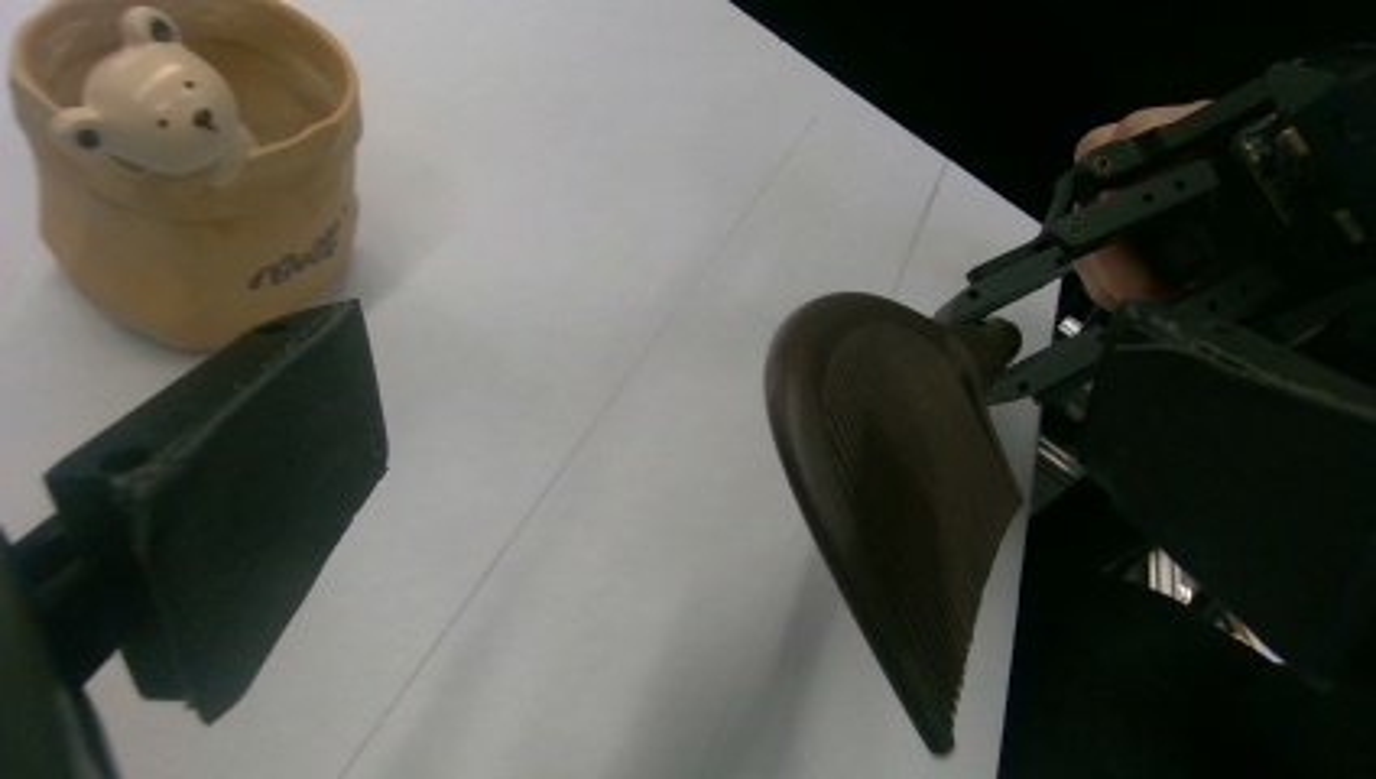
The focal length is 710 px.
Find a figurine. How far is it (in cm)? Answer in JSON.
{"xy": [154, 121], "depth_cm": 14.9}
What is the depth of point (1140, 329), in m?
0.075
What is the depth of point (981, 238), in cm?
46.3
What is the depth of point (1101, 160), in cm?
20.6
